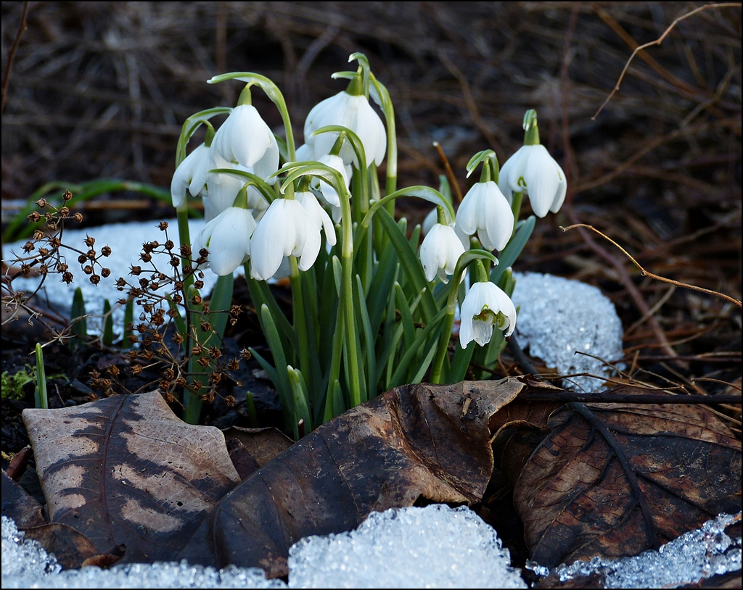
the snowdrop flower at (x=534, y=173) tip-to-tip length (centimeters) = 4.6
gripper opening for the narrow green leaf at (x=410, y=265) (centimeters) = 0.8
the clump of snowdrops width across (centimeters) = 15.4
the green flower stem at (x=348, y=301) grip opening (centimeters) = 0.4
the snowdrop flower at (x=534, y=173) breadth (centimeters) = 2.8
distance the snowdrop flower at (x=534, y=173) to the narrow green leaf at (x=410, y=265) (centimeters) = 6.7
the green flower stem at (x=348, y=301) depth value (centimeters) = 41.3
